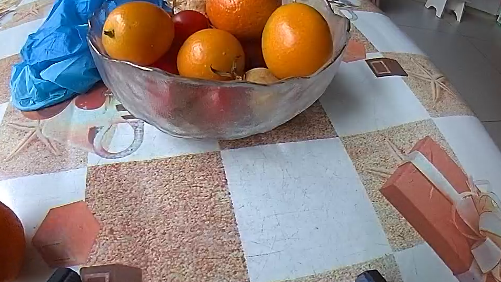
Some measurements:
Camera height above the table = 11 cm
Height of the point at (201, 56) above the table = 3 cm
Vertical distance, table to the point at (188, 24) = 3 cm
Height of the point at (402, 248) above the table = 0 cm
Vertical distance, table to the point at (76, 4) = 4 cm
